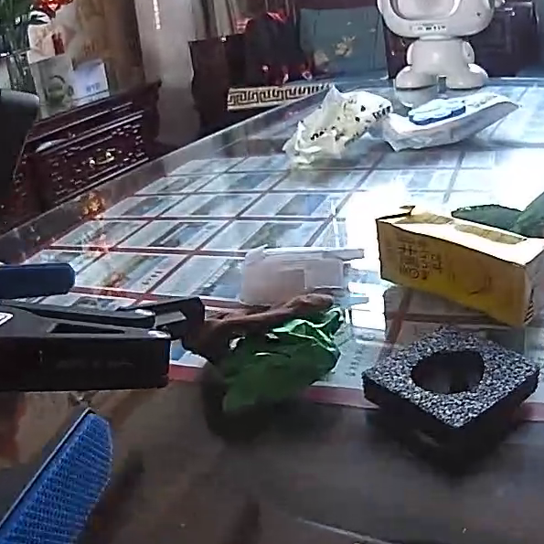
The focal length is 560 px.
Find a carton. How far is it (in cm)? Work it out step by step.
Pixel: (466, 261)
Edges: (455, 303), (472, 227)
Span in pixels = sqrt((472 - 455)^2 + (303 - 227)^2) = 78 px
Real span: about 5.0 cm
Depth = focal length * real span / span in pixels = 560 * 5.0 / 78 = 35.9 cm
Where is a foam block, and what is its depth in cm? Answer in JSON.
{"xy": [451, 380], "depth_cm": 28.1}
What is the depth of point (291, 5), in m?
2.44
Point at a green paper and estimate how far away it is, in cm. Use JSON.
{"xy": [282, 360], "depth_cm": 28.5}
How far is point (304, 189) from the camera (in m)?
0.64
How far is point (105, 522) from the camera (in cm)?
22.5
